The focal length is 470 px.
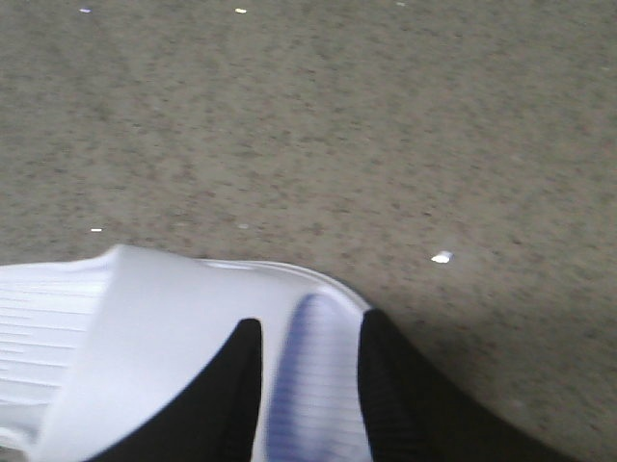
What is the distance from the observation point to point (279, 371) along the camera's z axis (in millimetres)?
194

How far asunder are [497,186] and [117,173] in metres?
0.224

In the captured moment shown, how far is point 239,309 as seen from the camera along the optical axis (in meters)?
0.191

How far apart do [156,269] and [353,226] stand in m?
0.102

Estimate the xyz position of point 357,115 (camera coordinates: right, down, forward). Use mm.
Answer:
(27, -63, 284)

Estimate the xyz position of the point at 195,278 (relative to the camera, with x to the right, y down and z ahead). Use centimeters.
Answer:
(-4.9, 2.4, 19.9)

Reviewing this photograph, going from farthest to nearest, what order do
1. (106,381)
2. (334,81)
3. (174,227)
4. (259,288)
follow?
(334,81)
(174,227)
(259,288)
(106,381)

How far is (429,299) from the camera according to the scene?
223mm

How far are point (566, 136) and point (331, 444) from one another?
0.195m

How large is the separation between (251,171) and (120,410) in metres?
0.150

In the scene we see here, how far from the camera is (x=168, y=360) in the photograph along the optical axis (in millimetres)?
174

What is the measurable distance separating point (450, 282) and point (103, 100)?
262 mm

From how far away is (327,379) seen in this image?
0.196m

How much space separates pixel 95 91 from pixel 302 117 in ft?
0.513

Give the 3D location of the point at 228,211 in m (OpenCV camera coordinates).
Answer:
(-0.048, -0.006, 0.267)

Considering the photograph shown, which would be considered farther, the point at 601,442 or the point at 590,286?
the point at 590,286

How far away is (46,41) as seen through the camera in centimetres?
37.7

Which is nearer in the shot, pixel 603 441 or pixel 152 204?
pixel 603 441

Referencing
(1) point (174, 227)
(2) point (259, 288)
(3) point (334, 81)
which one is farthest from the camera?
(3) point (334, 81)

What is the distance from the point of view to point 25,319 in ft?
0.764

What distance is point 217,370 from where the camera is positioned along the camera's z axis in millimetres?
88

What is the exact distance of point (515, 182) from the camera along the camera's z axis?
24.4 centimetres

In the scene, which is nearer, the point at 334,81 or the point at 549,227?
the point at 549,227
